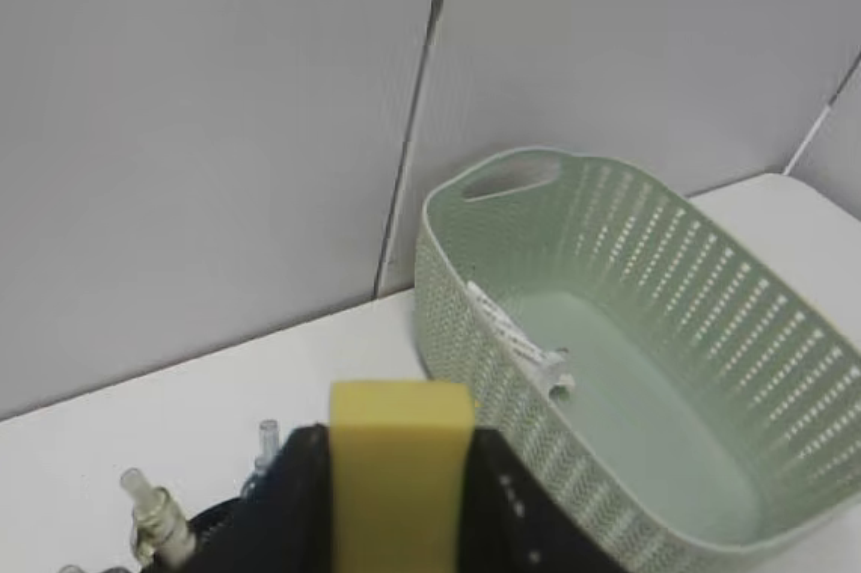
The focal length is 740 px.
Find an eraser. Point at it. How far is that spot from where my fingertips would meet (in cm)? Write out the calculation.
Where the fingertips would meet: at (392, 479), depth ≈ 12.0 cm
Eraser: at (397, 508), depth ≈ 10.9 cm
Ahead = object depth - fingertip depth = 10.9 - 12.0 = -1.1 cm
Right of the fingertips ≈ 0.0 cm
Down from the fingertips ≈ 0.1 cm
Distance = √(ahead² + right² + down²) = √((-1.1)² + 0.0² + 0.1²) = 1.1 cm
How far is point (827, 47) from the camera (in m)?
0.523
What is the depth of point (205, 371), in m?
0.374
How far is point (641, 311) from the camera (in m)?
0.424
